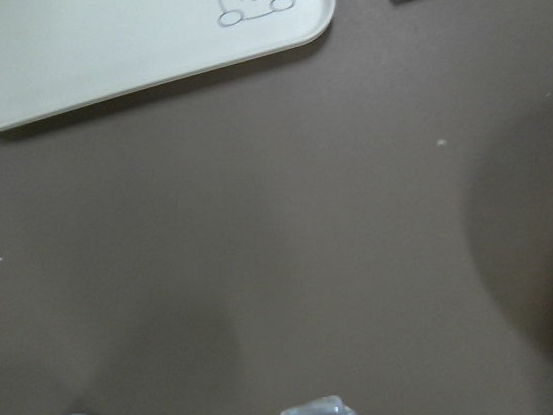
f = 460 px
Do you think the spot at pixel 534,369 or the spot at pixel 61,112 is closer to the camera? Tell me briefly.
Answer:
I'd say the spot at pixel 534,369.
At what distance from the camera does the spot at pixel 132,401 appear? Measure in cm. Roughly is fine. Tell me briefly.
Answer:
Around 32 cm.
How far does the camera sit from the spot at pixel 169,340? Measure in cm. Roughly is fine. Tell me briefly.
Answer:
Somewhere near 32 cm.
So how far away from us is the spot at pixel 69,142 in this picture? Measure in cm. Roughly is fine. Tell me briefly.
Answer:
36 cm from the camera.
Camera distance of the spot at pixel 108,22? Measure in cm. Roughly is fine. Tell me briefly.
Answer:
I'd estimate 37 cm.
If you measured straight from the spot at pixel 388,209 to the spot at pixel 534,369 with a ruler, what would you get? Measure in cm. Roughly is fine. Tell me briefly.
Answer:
~14 cm
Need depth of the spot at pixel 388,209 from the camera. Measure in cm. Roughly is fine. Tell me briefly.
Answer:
33 cm.
